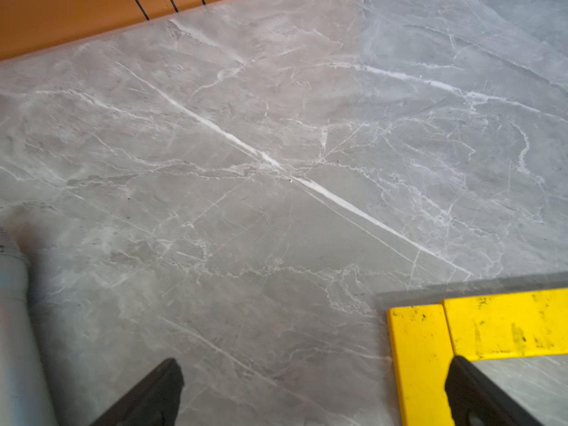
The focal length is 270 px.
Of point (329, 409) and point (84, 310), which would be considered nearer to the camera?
point (329, 409)

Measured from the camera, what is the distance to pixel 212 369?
0.566ft

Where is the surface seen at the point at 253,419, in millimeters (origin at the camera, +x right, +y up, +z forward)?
(-16, -109, 157)

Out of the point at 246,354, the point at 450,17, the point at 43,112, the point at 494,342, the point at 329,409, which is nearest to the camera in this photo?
the point at 494,342

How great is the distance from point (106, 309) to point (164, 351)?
54 millimetres

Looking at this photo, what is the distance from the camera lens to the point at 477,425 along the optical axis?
0.250 ft

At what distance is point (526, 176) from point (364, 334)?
0.150 meters

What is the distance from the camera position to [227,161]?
0.231 metres

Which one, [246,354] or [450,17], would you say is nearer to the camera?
[246,354]

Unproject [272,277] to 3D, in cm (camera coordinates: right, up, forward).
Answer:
(-0.7, -4.1, 18.6)

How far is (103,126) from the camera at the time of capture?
0.277m

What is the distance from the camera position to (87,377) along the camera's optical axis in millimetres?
188

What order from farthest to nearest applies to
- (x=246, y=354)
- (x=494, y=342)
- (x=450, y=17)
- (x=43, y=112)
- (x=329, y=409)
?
(x=43, y=112) → (x=450, y=17) → (x=246, y=354) → (x=329, y=409) → (x=494, y=342)

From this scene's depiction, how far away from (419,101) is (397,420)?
210 mm

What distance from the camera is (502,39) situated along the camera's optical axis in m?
0.219

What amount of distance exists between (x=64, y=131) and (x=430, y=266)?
337 millimetres

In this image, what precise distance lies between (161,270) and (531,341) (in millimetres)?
227

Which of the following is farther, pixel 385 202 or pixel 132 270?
pixel 132 270

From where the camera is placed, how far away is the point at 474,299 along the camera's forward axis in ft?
0.455

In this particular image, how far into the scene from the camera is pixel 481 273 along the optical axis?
15.5cm

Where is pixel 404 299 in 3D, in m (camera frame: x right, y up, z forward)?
(0.074, -0.050, 0.161)

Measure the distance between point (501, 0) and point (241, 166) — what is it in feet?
0.925

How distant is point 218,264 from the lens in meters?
0.198
